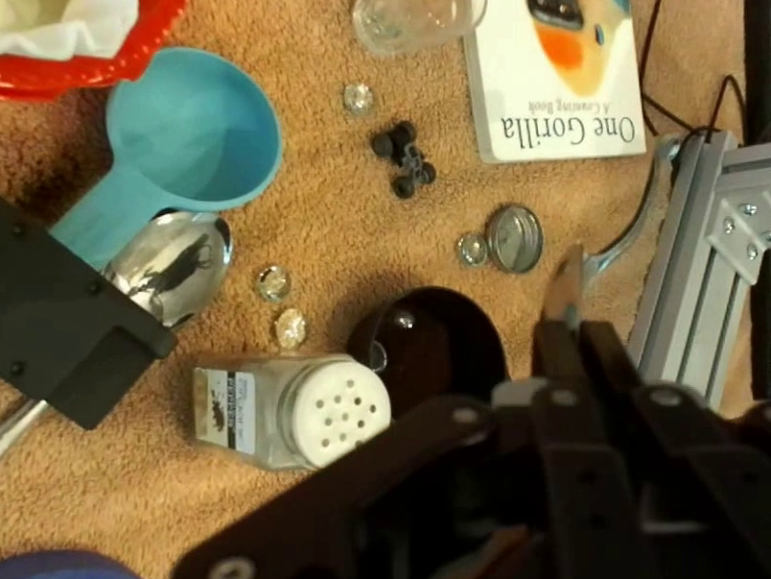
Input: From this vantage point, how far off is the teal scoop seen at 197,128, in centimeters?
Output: 32.1 centimeters.
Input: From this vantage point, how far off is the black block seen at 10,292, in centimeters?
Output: 23.4 centimeters.
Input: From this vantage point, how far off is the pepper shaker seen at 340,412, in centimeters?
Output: 25.2 centimeters.
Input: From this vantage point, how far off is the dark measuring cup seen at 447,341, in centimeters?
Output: 41.0 centimeters.
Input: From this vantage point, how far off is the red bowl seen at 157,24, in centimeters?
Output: 26.8 centimeters.
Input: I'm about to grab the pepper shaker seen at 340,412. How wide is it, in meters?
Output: 0.041 meters.
